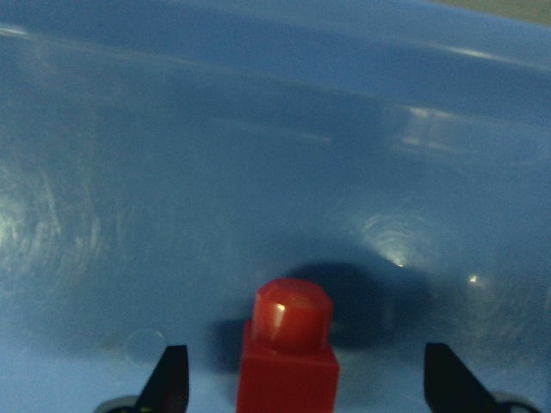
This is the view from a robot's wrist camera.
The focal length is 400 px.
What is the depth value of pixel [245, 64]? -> 14 cm.
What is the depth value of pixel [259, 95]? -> 15 cm.
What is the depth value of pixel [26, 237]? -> 15 cm.
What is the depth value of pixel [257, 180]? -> 15 cm.
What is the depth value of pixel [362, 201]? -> 15 cm.
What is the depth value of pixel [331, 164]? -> 15 cm.
